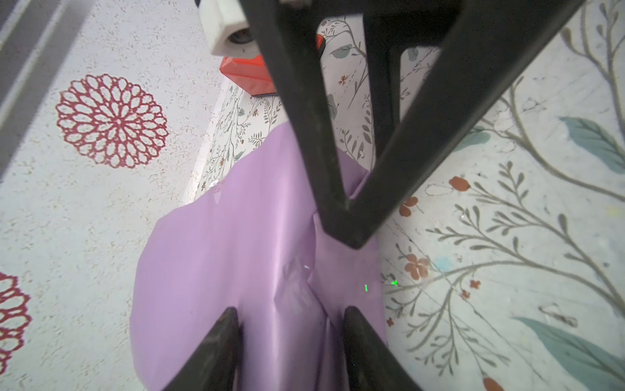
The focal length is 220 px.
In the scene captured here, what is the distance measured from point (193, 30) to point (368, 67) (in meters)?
0.61

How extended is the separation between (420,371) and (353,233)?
0.09 m

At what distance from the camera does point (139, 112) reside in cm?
45.6

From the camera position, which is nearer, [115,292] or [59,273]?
[59,273]

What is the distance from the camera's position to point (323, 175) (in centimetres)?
6.8

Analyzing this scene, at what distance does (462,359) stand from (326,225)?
87mm

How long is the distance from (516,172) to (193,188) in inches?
20.78

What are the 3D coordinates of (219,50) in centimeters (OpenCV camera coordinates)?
(-3.7, -6.7, 11.0)

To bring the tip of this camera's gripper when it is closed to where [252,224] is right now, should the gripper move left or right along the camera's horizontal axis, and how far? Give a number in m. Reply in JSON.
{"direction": "left", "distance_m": 0.019}

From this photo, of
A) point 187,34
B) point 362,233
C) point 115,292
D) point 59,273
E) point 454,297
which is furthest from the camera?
point 187,34

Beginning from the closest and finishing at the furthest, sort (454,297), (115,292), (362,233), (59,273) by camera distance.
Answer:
1. (362,233)
2. (454,297)
3. (59,273)
4. (115,292)

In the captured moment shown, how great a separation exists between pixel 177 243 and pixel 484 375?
0.19 meters

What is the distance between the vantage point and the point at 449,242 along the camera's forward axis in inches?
4.39

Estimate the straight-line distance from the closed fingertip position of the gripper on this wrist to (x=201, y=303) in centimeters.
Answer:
6.3

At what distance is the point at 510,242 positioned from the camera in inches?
3.75

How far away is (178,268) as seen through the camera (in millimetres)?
159

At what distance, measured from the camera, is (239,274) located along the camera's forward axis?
0.346 ft

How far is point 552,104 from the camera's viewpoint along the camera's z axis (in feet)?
0.32

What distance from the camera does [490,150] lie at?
11.0 centimetres

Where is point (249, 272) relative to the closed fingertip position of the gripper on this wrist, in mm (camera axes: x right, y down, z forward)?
(-19, -18, 3)

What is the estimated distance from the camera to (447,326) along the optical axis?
4.04 inches

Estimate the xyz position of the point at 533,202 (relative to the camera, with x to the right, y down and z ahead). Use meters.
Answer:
(0.103, 0.004, 0.094)

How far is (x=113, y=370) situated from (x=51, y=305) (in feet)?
0.51

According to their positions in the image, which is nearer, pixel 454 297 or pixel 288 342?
pixel 288 342

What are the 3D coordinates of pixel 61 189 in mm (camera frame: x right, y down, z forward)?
(-398, -6, 374)

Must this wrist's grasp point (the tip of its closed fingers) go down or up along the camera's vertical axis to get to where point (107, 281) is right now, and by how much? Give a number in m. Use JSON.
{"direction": "down", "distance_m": 0.102}
